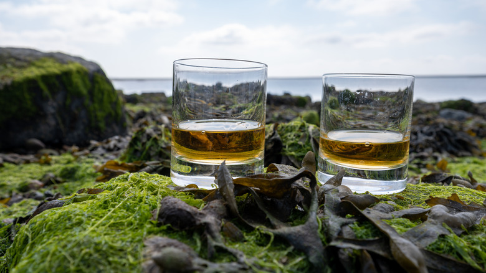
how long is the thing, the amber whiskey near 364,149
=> 7.6 cm
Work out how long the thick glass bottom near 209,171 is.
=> 7.7 cm
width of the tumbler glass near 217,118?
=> 7.8 cm
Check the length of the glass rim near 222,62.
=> 7.9 cm
